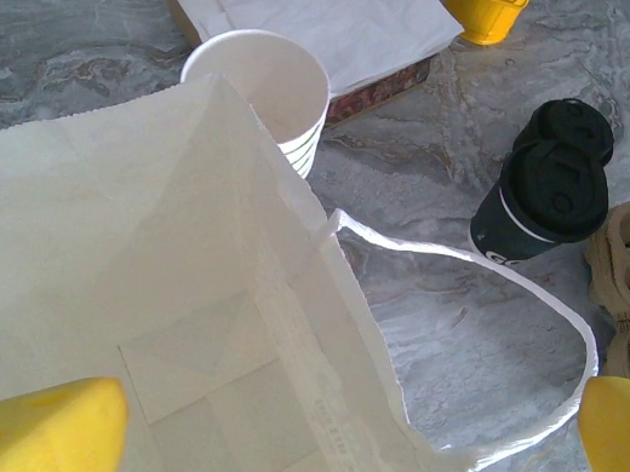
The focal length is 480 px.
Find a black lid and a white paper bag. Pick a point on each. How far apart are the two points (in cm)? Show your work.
Black lid: pixel (553, 180), depth ≈ 36.4 cm
White paper bag: pixel (141, 241), depth ≈ 24.1 cm
Gap across the image ≈ 26.7 cm
Depth gap = 36.4 - 24.1 = 12.3 cm
Total distance = √(gap across the image² + depth gap²) = √(26.7² + 12.3²) = 29.4 cm
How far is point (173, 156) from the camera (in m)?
0.19
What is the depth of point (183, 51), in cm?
50.6
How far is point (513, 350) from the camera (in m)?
0.43
